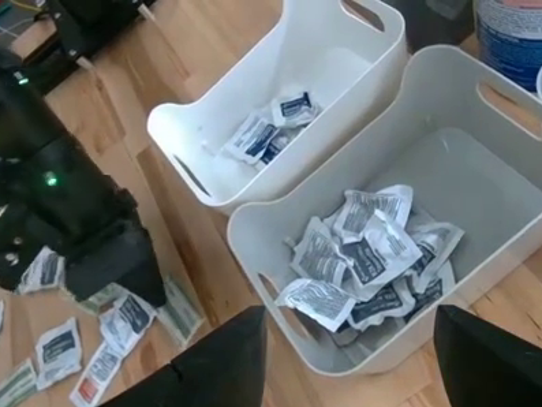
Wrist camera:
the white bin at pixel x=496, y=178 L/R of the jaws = Right
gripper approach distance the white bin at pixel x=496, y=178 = 22.0 centimeters
